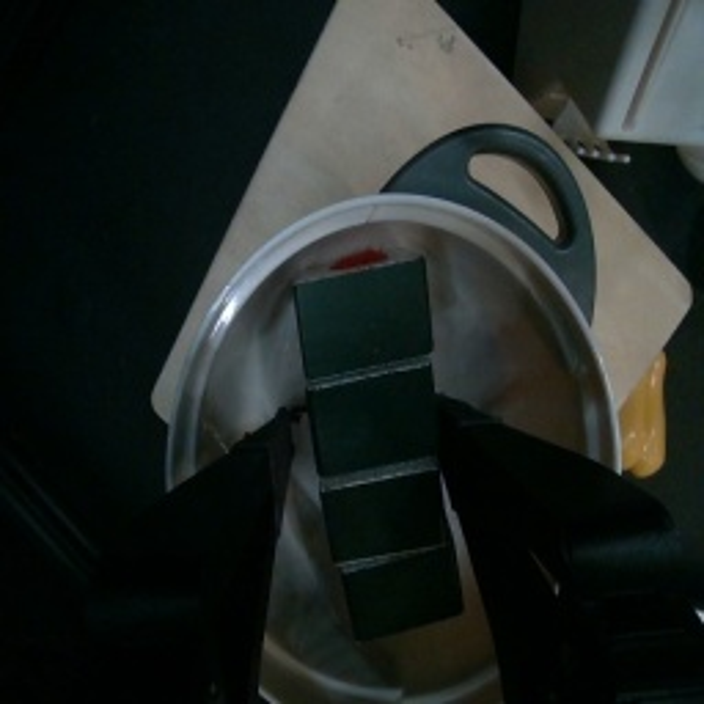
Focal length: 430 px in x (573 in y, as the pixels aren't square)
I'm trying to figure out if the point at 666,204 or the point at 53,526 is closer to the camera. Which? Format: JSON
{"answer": "point at 666,204"}
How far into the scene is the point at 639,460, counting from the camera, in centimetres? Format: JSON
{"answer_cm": 24}
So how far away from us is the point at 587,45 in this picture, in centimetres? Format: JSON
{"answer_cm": 16}
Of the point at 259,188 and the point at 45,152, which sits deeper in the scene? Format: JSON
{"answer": "point at 45,152"}
